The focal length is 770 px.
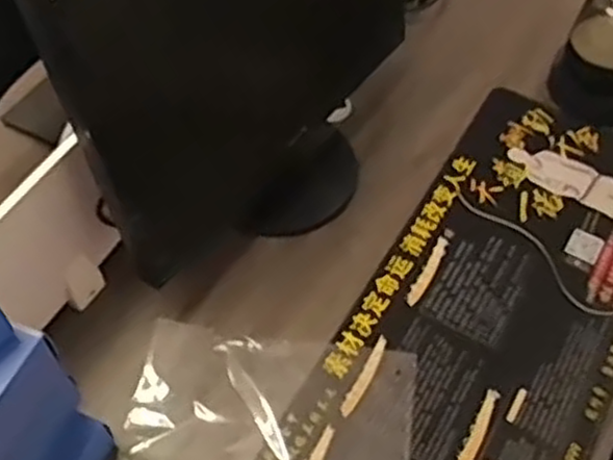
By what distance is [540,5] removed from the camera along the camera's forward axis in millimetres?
1342

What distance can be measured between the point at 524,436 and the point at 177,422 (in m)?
0.352

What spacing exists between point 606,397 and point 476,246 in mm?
226

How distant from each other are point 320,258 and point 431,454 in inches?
10.51

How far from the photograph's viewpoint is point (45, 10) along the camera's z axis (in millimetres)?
567

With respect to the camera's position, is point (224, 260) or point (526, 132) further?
point (526, 132)

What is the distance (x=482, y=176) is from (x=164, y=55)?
1.365ft

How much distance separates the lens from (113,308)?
2.853 ft

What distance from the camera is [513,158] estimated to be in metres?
0.988

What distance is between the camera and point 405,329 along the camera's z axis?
83.4cm

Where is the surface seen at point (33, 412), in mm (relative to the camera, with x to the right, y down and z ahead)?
(-244, 165, 693)

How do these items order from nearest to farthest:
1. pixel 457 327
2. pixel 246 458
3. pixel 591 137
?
pixel 246 458 < pixel 457 327 < pixel 591 137

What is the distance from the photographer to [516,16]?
1361mm

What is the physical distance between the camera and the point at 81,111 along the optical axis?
2.054ft

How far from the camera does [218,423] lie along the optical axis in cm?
76.7

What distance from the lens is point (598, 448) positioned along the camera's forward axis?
0.760 m

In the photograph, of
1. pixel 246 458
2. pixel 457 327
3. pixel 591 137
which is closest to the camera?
pixel 246 458

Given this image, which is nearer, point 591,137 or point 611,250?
point 611,250

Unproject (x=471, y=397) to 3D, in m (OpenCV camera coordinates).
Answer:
(0.174, 0.176, 0.787)

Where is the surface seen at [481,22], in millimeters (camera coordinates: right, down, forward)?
(314, -370, 1376)

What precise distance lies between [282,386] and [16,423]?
0.262 meters

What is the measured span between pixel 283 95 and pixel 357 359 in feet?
1.116

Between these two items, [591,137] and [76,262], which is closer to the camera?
[76,262]
